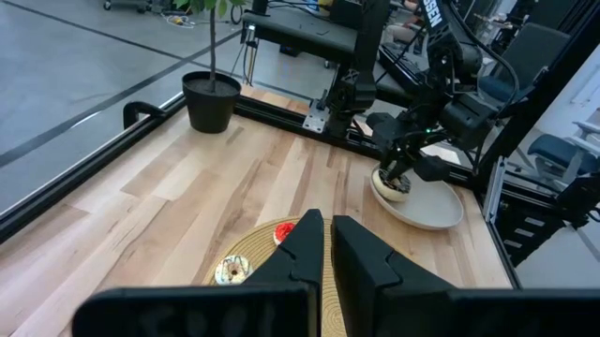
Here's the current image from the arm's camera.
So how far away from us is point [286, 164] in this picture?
About 63.7 centimetres
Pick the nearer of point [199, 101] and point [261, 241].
Point [261, 241]
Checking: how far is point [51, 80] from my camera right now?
About 221.9 centimetres
